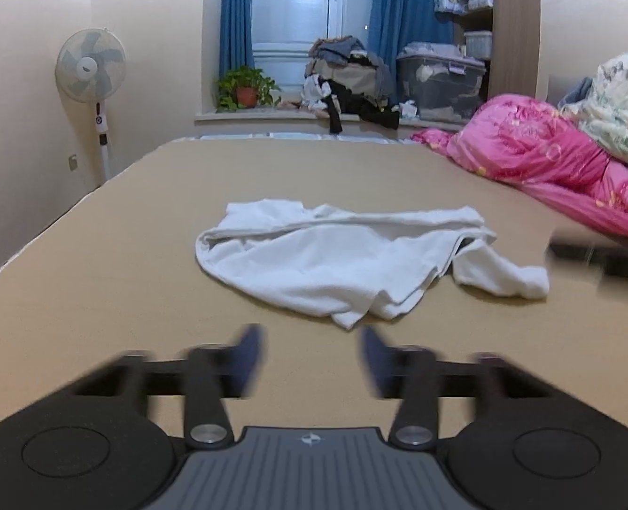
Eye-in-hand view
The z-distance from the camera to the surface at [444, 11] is 2.13 m.
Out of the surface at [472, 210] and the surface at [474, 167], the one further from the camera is the surface at [474, 167].
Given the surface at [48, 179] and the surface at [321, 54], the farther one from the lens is the surface at [321, 54].
